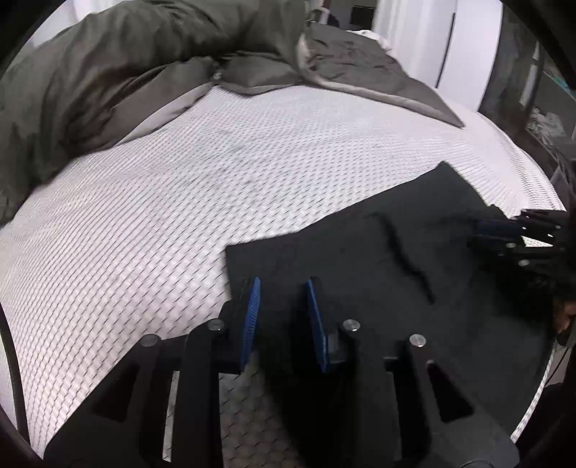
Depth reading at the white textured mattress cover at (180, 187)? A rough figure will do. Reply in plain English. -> 25 cm or so.
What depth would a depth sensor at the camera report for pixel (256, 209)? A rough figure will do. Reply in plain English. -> 23 cm from the camera.
